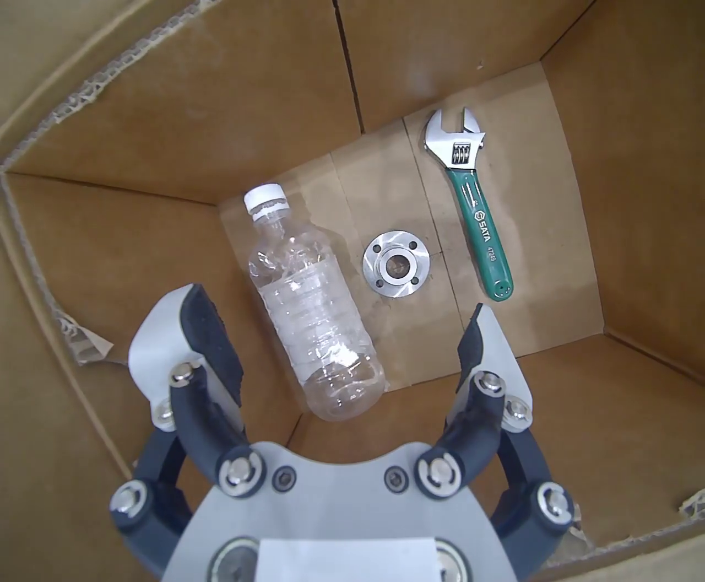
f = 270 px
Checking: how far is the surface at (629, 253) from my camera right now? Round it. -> approximately 0.17 m
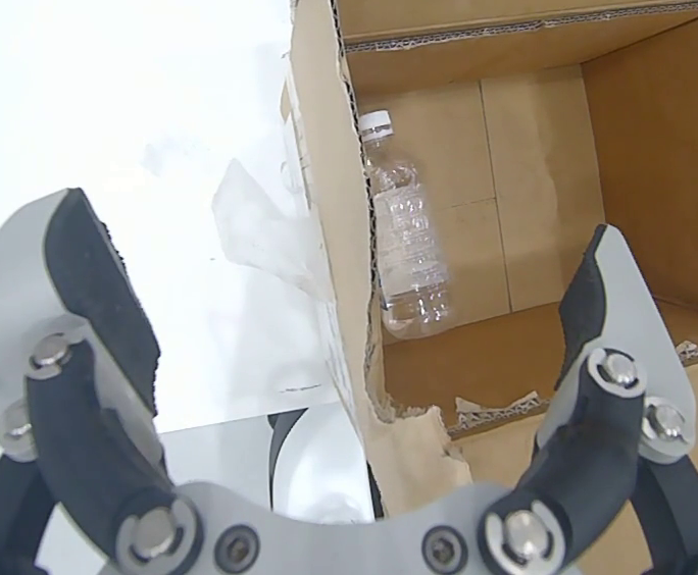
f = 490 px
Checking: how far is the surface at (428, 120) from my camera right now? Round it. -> approximately 0.42 m
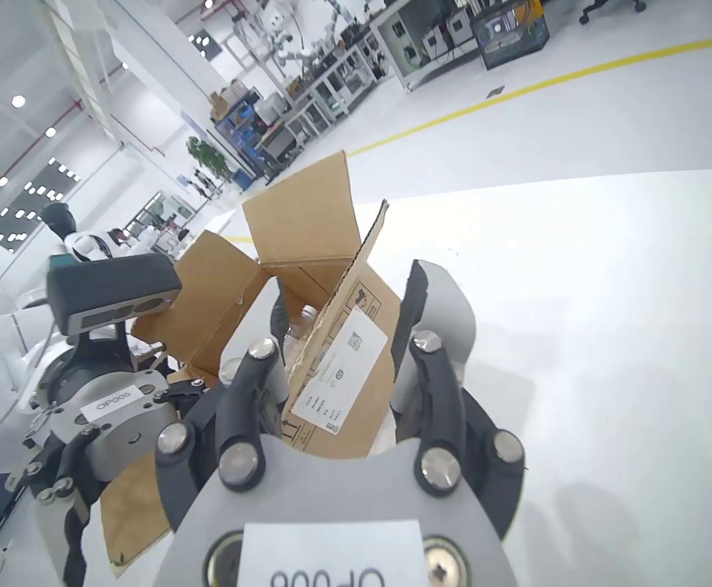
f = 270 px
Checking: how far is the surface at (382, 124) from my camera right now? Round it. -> approximately 3.18 m
